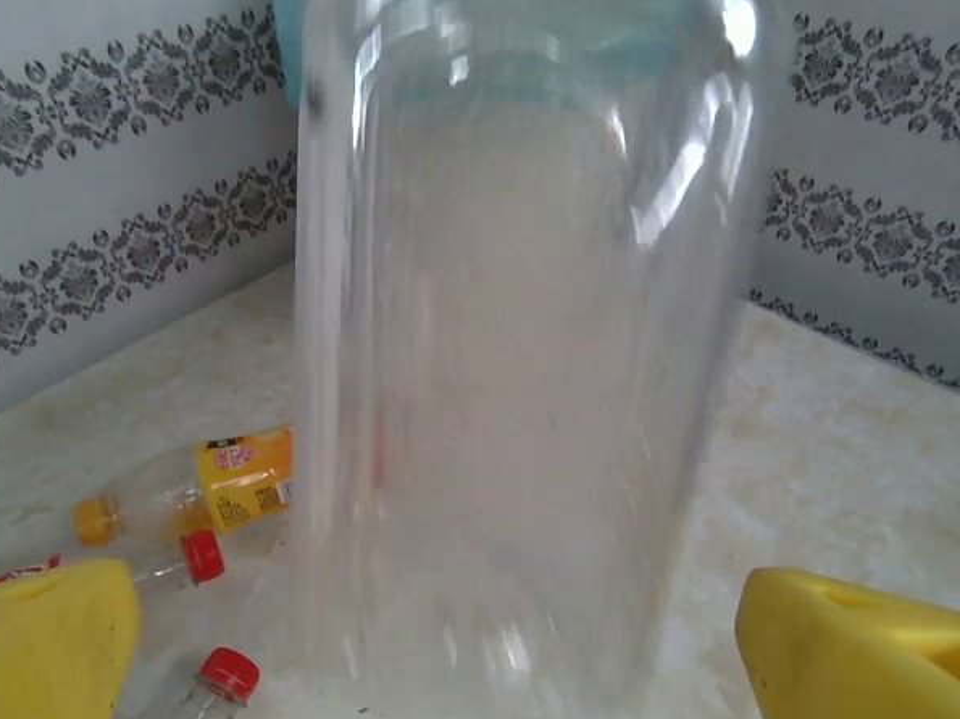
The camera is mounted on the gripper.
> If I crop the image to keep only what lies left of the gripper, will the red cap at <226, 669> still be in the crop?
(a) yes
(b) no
(a) yes
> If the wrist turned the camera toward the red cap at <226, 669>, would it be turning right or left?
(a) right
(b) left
(b) left
